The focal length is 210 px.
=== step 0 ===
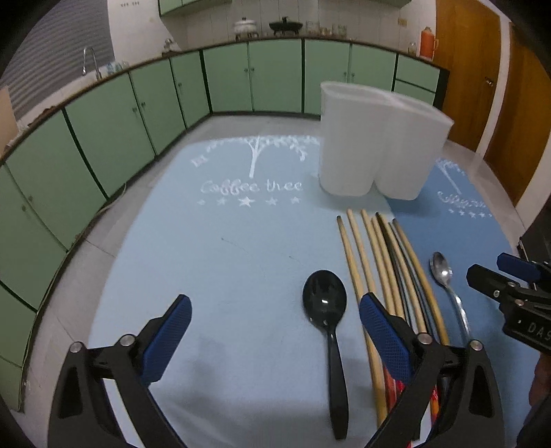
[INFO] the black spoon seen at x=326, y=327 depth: 5.7 inches
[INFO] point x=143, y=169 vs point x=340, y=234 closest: point x=340, y=234
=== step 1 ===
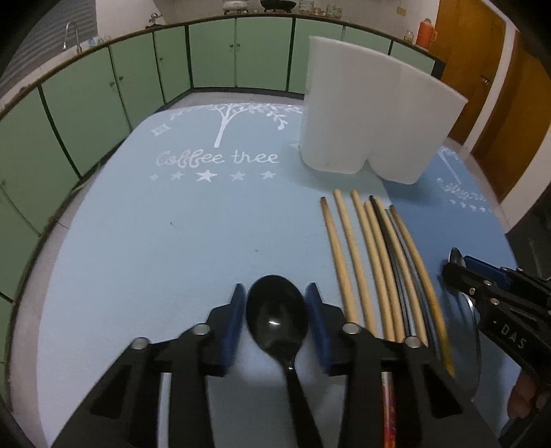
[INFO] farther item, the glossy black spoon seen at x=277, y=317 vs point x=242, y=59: point x=242, y=59
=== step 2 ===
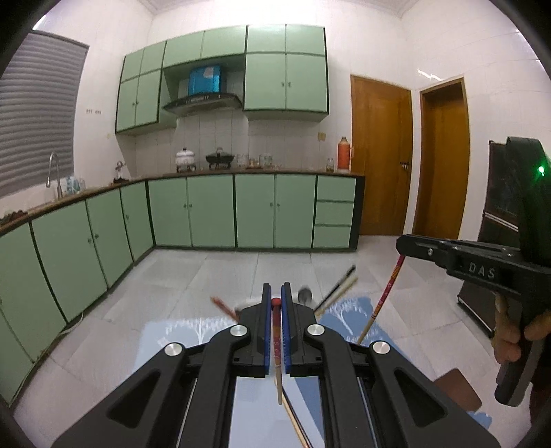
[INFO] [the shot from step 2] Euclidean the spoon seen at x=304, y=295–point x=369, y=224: 96.2 inches
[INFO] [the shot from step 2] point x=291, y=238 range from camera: 78.9 inches
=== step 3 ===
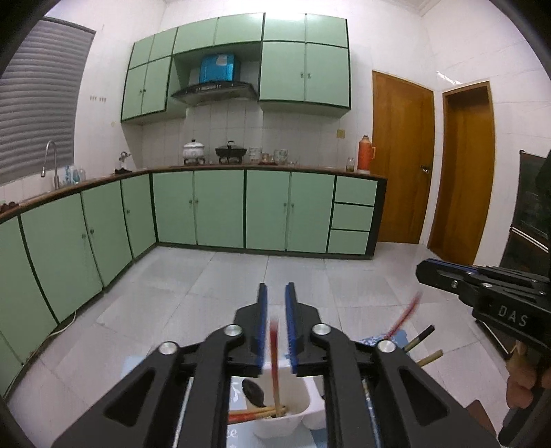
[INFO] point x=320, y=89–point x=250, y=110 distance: 32.2 inches
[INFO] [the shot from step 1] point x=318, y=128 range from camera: 6.3 inches
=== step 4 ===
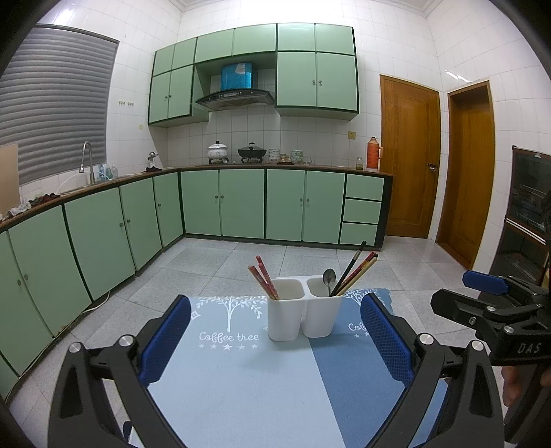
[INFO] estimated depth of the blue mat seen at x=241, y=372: 13.1 inches
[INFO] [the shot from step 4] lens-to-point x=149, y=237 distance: 63.6 inches
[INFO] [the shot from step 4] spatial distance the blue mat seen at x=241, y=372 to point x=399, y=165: 102.8 inches
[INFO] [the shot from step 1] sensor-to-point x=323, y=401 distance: 3.6 inches
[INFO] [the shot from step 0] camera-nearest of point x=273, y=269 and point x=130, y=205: point x=273, y=269
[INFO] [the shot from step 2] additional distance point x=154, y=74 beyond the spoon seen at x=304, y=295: 43.4 inches
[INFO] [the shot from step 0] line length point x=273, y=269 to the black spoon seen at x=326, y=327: 2.8 inches
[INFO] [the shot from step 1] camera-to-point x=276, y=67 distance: 52.0 inches
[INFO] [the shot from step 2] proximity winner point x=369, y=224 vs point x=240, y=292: point x=240, y=292
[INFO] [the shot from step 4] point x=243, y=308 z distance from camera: 19.9 inches
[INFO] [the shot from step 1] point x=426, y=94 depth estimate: 4.3 inches
